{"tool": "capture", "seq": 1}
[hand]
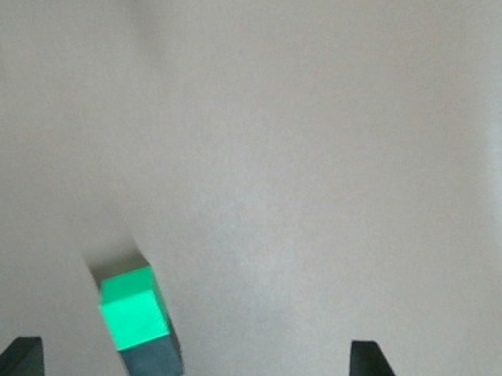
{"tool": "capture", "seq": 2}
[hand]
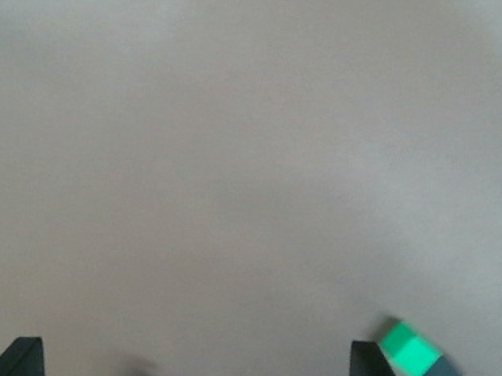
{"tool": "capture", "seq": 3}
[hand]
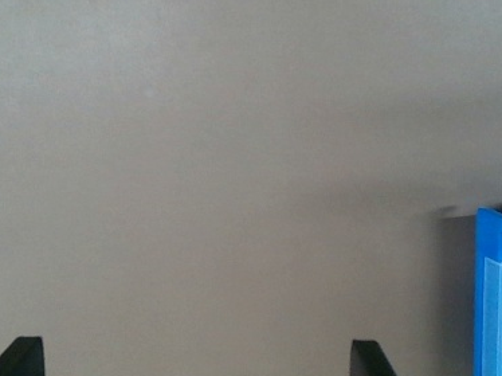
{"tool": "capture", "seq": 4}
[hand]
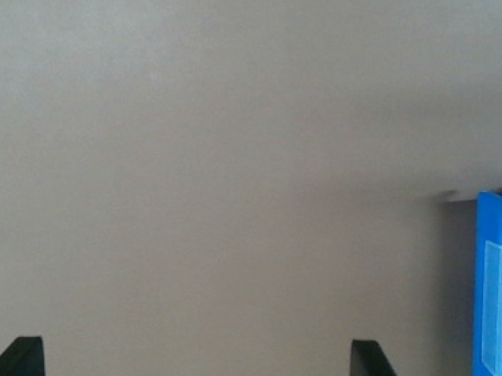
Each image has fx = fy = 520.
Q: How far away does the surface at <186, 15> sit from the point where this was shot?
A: 55.2cm
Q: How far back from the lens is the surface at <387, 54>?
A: 55.6cm
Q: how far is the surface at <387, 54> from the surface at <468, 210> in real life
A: 20.0cm
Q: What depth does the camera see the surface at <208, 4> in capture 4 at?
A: 54.8cm
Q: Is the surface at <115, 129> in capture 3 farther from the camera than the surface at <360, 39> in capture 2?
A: Yes
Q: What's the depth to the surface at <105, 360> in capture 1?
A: 37.1cm
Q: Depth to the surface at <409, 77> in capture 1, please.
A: 34.7cm
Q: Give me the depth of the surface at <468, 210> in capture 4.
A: 59.7cm
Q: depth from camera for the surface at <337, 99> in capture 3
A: 56.4cm
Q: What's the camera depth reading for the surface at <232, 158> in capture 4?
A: 59.0cm
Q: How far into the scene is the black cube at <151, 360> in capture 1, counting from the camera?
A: 35.7cm
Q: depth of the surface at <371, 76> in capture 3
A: 55.7cm
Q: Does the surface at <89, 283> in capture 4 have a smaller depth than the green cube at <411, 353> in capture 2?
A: No
